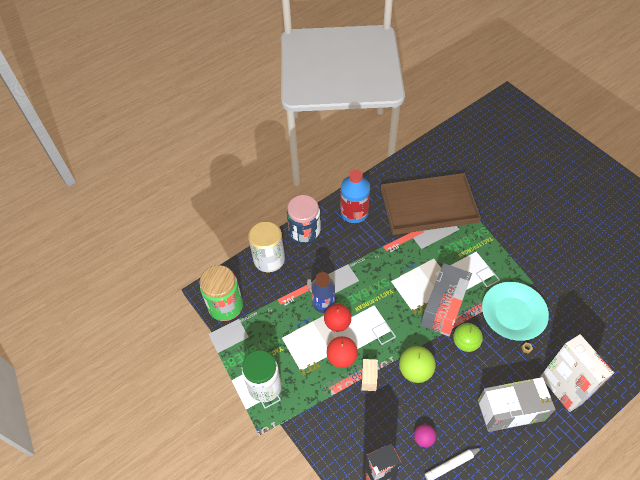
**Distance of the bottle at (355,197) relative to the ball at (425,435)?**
approximately 54 cm

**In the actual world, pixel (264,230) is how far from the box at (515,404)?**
approximately 63 cm

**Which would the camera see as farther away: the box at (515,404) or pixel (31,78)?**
pixel (31,78)

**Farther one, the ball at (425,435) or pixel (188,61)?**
pixel (188,61)

